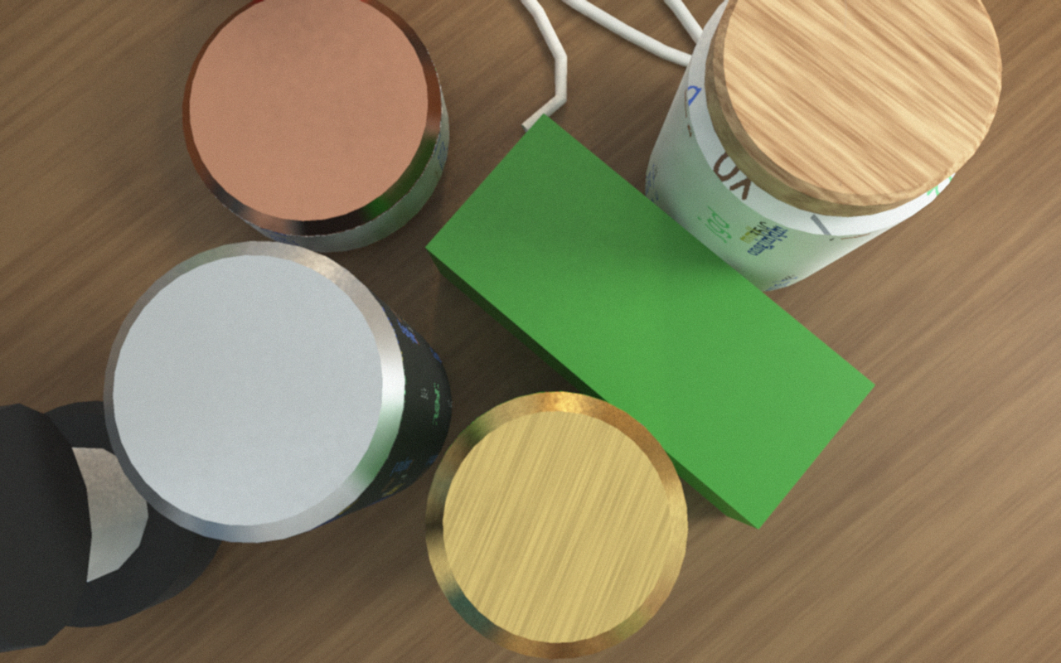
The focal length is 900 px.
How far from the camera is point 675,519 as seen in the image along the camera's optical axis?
179 mm

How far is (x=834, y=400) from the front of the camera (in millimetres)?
270

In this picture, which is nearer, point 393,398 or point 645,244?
point 393,398

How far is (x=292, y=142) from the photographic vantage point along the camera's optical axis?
0.950ft

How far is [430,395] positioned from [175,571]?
10.4 centimetres

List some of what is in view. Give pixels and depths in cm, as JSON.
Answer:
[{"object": "can", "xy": [556, 525], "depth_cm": 17.8}]

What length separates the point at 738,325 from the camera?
27.3 centimetres

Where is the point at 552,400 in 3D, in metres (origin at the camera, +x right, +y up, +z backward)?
(0.004, -0.014, -0.183)

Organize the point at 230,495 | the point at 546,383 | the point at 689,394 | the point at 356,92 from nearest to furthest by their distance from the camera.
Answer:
the point at 230,495, the point at 689,394, the point at 356,92, the point at 546,383

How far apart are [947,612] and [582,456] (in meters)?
0.195

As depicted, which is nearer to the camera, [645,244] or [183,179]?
[645,244]

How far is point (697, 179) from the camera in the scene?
0.791 feet

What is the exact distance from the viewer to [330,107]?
0.954 feet

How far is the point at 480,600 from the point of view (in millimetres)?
176

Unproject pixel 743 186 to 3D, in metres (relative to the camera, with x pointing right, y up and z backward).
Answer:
(0.053, 0.036, -0.224)

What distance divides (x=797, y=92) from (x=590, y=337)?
9.6cm

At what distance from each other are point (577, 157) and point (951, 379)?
15.4 cm

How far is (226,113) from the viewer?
0.954 feet
